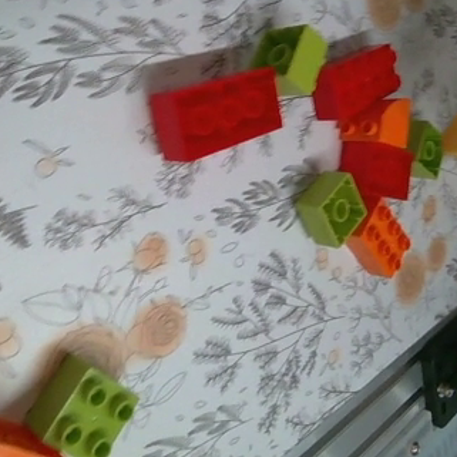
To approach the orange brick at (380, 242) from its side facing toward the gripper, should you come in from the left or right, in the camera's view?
left

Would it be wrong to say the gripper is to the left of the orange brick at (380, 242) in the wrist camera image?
no

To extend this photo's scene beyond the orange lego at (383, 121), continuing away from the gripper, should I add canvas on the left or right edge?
right

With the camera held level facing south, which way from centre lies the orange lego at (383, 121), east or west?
west

